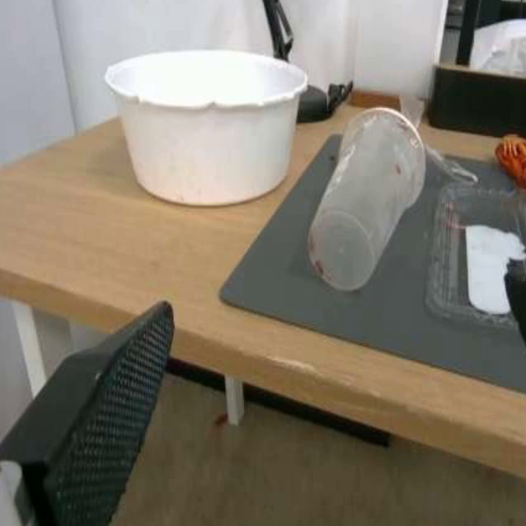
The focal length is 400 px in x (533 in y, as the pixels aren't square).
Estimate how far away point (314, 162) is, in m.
0.553
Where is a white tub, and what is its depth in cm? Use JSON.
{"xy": [208, 115], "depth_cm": 37.8}
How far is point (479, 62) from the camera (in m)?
0.708
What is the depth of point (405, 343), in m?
0.289
